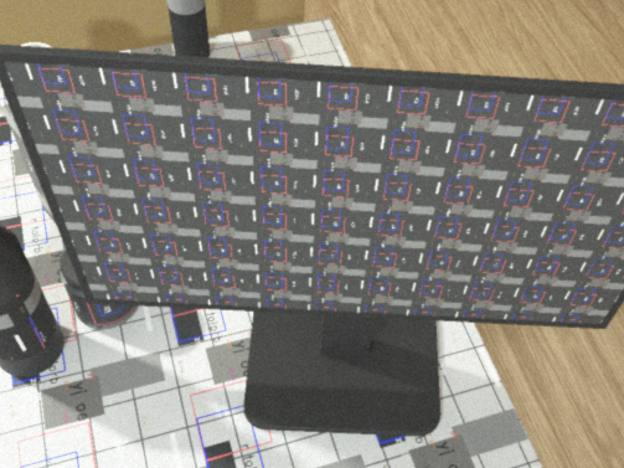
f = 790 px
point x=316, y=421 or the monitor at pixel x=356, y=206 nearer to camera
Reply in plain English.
Pretty sure it's the monitor at pixel x=356, y=206.

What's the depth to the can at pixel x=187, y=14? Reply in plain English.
Around 112.5 centimeters.

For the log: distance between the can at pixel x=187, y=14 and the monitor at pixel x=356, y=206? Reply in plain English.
They're about 57.9 centimeters apart.

